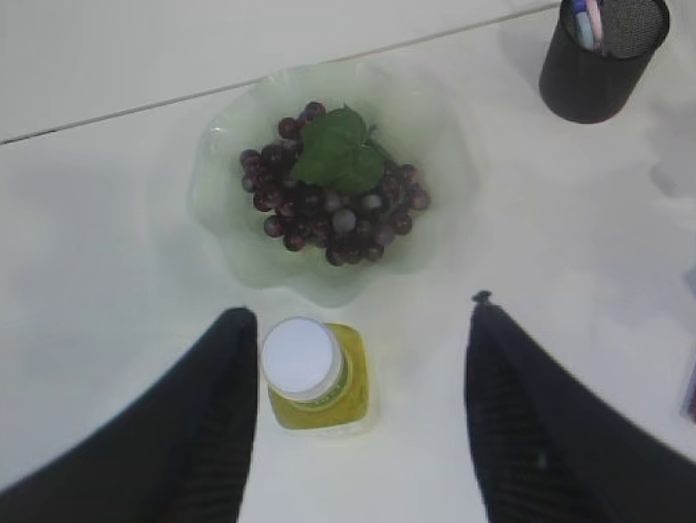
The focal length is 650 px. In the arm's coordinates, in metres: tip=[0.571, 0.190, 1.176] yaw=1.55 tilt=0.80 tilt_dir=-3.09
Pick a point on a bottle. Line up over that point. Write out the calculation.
Bottle: pixel (311, 378)
Going straight down, the gripper lands at: (396, 453)
Gap right in the image ≈ -0.039 m
Gap up in the image ≈ 0.026 m
Image right, in the arm's axes = (cos(yaw), sin(yaw)) = (cos(1.55), sin(1.55)) = (0.021, 1.000)
Image up, in the arm's axes = (-sin(yaw), cos(yaw)) = (-1.000, 0.021)
Move = gap right × image right + gap up × image up = -0.039 × (0.021, 1.000) + 0.026 × (-1.000, 0.021) = (-0.027, -0.038) m
Goal = tip + move = (0.571, 0.190) + (-0.027, -0.038) = (0.544, 0.152) m
Length of the move = √((-0.027)² + (-0.038)²) = 0.047 m
Lined up before moving (within 0.02 m)? 0.047 ≥ 0.02, so no
